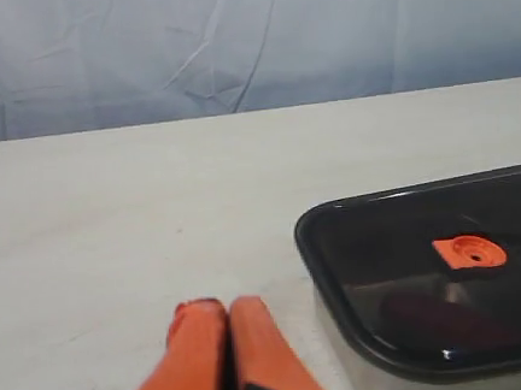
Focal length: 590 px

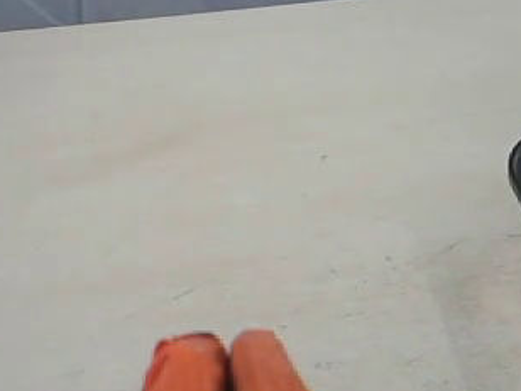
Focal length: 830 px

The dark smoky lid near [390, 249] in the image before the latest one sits 0.388 metres from the camera.
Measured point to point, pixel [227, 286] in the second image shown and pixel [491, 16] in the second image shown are 0.357 metres apart.
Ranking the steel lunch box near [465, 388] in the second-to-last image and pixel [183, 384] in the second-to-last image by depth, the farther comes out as the steel lunch box near [465, 388] in the second-to-last image.
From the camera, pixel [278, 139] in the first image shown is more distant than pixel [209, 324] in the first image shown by 0.556 metres.
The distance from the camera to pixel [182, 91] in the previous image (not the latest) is 0.754 metres.
